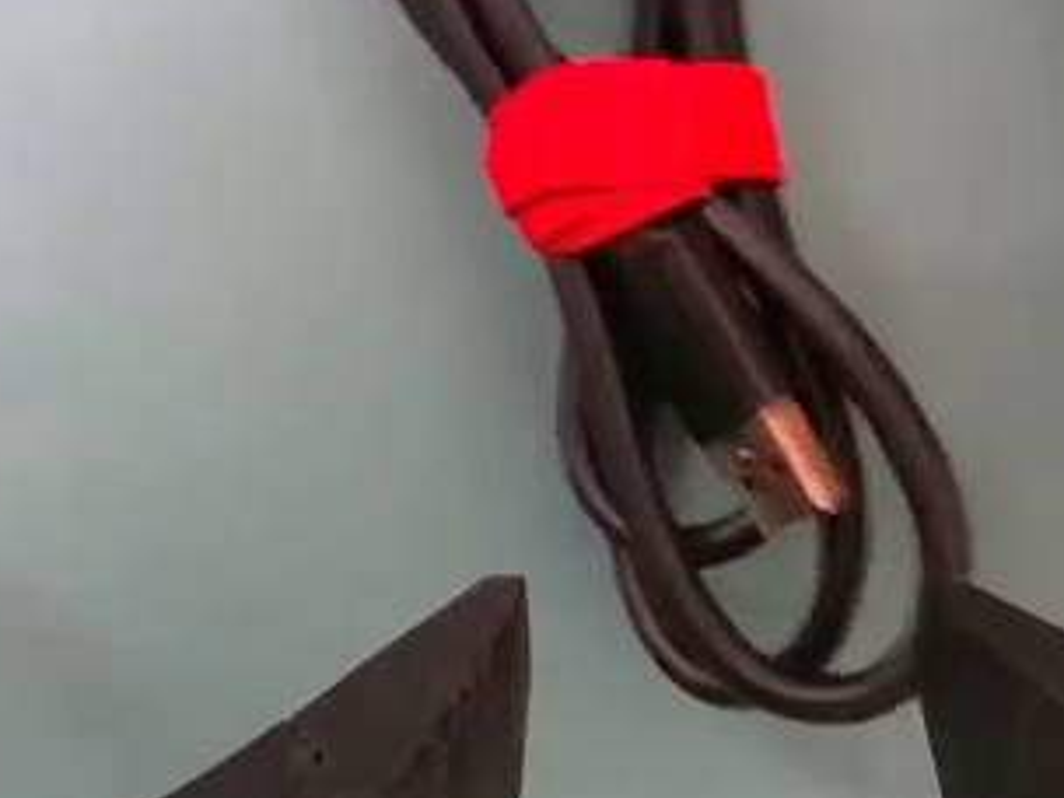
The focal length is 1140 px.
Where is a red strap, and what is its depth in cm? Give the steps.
Pixel: (631, 155)
Endpoints: (494, 185), (770, 93)
Size in pixels = sqrt((770 - 494)^2 + (185 - 93)^2) = 291 px
Physical size: about 3.1 cm
Depth = focal length * physical size / size in pixels = 1140 * 3.1 / 291 = 12.1 cm
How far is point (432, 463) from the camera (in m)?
0.149
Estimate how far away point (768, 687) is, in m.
0.123
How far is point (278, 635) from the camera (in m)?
0.151
